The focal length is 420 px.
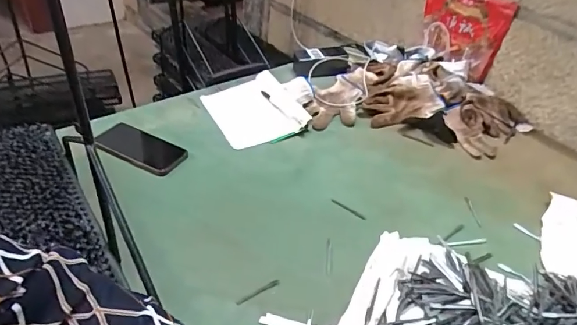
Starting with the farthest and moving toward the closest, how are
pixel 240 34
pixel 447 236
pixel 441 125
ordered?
1. pixel 240 34
2. pixel 441 125
3. pixel 447 236

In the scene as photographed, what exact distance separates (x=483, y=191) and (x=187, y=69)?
1108mm

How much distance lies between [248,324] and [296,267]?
112 mm

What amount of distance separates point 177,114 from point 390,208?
0.469 metres

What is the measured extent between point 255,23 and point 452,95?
987 mm

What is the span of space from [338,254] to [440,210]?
207 mm

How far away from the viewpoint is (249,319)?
0.534 meters

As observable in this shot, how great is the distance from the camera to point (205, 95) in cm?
95.1

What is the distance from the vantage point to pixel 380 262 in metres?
0.583

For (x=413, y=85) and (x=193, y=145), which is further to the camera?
(x=413, y=85)

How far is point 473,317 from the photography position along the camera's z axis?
53.4 centimetres

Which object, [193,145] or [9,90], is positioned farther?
[9,90]

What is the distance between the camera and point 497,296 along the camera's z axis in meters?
0.569

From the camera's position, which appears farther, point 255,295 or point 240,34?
point 240,34

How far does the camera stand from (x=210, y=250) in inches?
24.75

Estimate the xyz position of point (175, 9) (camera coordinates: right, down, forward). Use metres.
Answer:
(-0.402, -0.543, 1.507)

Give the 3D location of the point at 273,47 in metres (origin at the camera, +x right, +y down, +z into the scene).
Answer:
(-0.059, -0.439, 1.622)

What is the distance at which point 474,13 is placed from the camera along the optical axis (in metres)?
0.948

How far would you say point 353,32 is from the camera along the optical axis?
1328 millimetres

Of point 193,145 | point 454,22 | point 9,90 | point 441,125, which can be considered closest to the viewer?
point 193,145

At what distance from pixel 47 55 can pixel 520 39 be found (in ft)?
5.829

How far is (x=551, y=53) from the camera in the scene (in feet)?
2.846

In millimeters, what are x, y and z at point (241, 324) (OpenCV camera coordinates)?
(-59, 201, 529)
